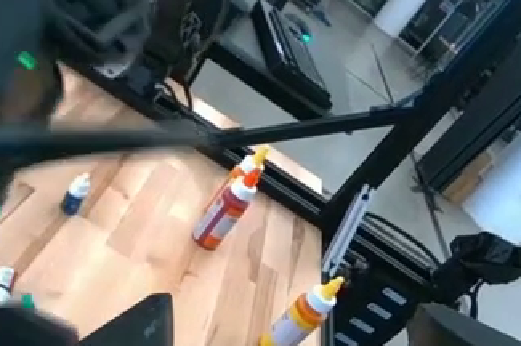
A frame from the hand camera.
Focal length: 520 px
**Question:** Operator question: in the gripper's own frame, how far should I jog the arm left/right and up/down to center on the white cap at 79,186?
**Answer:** left 180 mm, down 78 mm

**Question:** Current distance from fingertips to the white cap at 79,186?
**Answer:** around 445 mm

